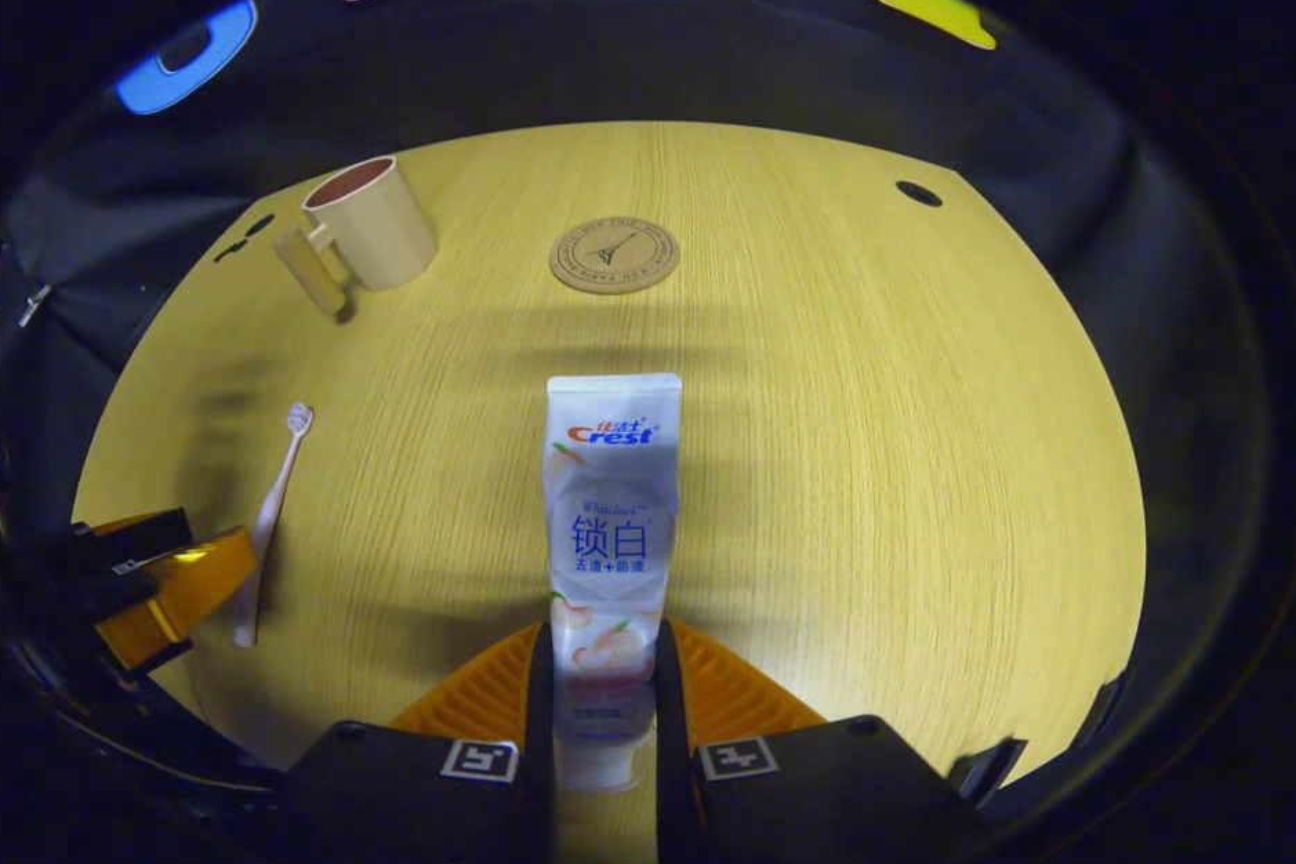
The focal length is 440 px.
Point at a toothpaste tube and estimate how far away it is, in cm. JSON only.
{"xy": [612, 509], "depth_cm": 11.6}
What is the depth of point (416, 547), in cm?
20.6
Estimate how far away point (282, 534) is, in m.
0.214
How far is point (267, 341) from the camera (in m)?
0.290
